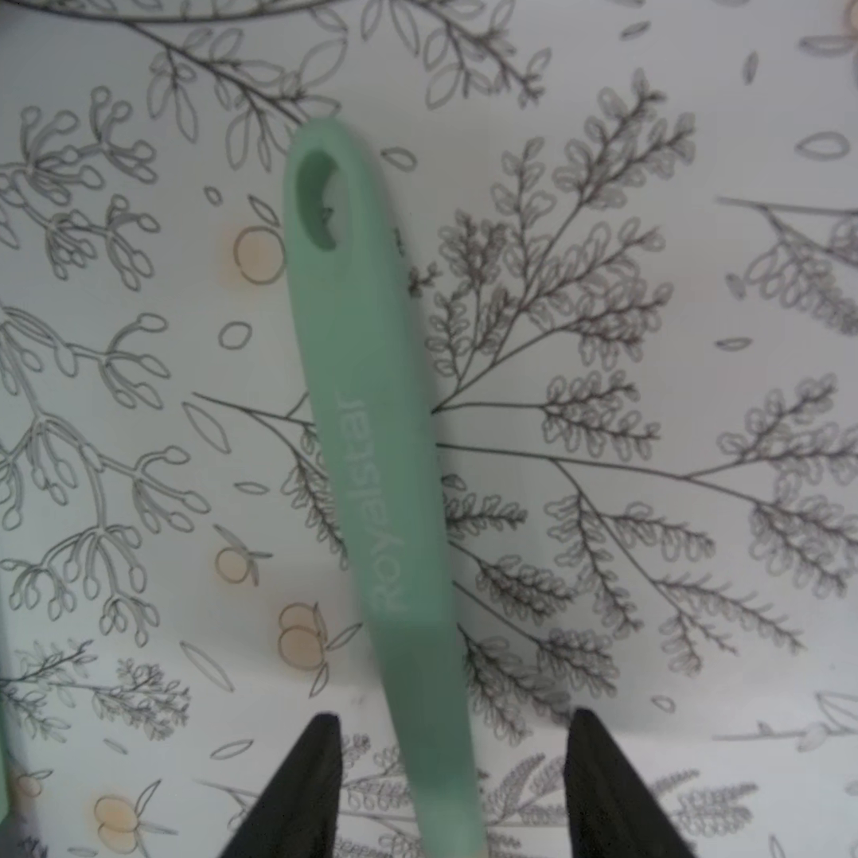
Question: What would it take, sideways and vertically, for the arm to point at the mint-green rubbery spatula handle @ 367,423? No need to be exact. Use a full sentence.
Answer: In its own frame, the gripper should go toward the mint-green rubbery spatula handle by 0 inches to the left and 2 inches up.

Question: Depth estimate for the mint-green rubbery spatula handle, please. No need to be exact. Use a full sentence.
Answer: The mint-green rubbery spatula handle is at a depth of 3 inches.

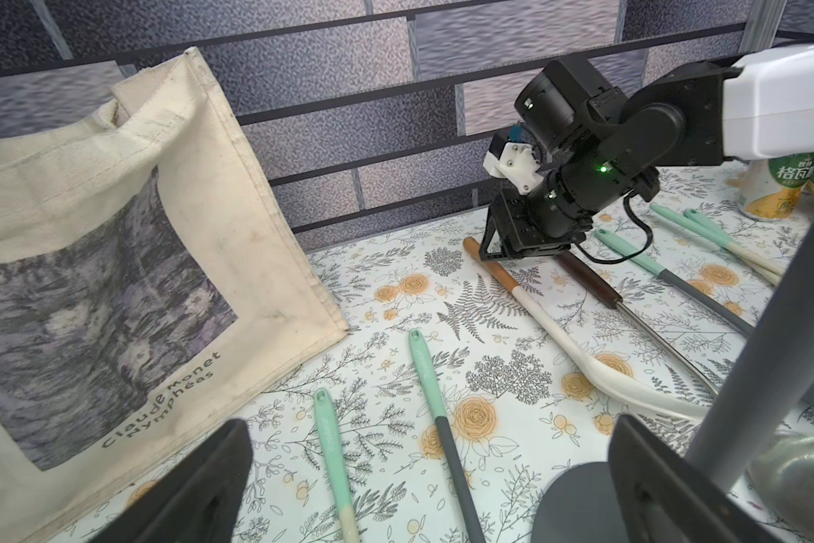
Question: Depth estimate for the spatula @ 546,315, please. No need to be exact. Use a full sentence.
Answer: The spatula @ 546,315 is at a depth of 17 inches.

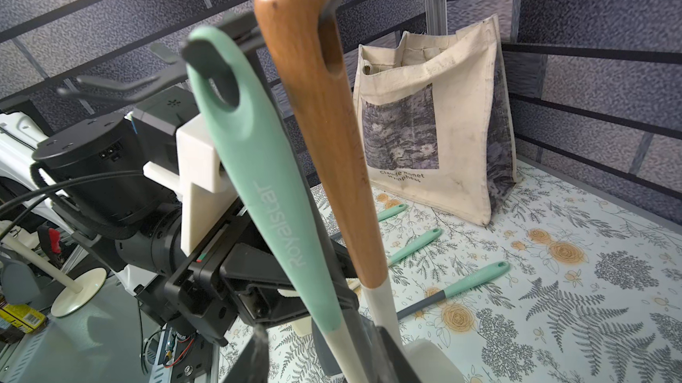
Question: Depth estimate for the mint-handled spatula @ 262,182, please. No need to be exact. Use a full sentence.
Answer: The mint-handled spatula @ 262,182 is at a depth of 3 inches.

